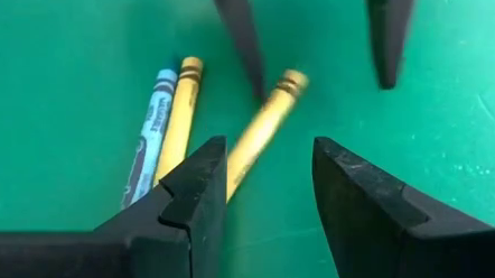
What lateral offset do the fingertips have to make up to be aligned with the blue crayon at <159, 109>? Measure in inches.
left: 1.6
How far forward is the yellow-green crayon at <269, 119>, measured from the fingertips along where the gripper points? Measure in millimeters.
28
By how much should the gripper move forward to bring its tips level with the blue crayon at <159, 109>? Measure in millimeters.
29
